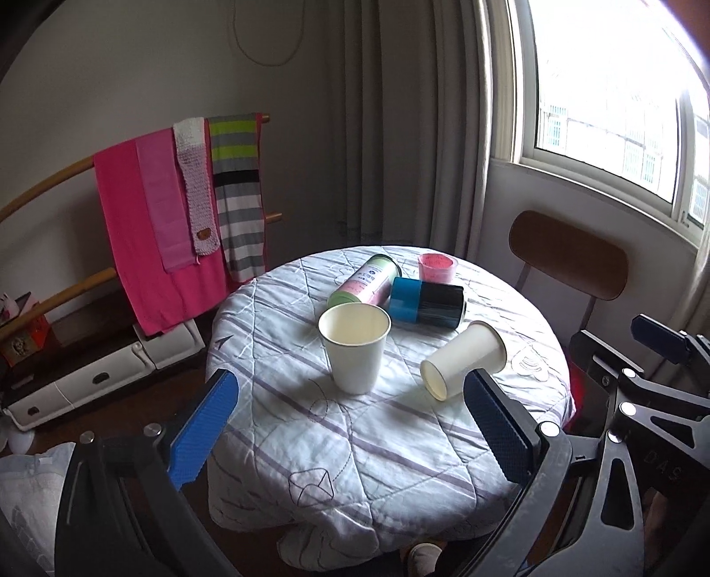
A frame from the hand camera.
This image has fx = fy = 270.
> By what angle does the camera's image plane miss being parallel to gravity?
About 32°.
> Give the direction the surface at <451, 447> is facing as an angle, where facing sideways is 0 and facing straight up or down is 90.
About 90°.
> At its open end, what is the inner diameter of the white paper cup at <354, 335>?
About 6 cm.
